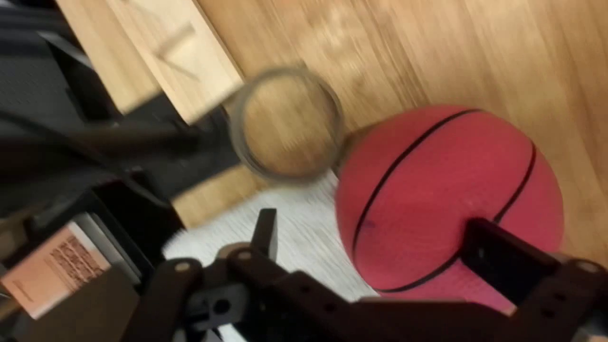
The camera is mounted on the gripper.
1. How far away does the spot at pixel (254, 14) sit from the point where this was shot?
251 millimeters
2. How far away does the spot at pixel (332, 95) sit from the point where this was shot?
253 millimeters
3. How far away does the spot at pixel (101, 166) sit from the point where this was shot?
165 millimeters
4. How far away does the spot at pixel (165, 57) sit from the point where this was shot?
245 millimeters
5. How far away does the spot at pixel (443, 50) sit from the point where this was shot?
240 millimeters
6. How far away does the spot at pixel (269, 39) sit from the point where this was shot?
254 millimeters
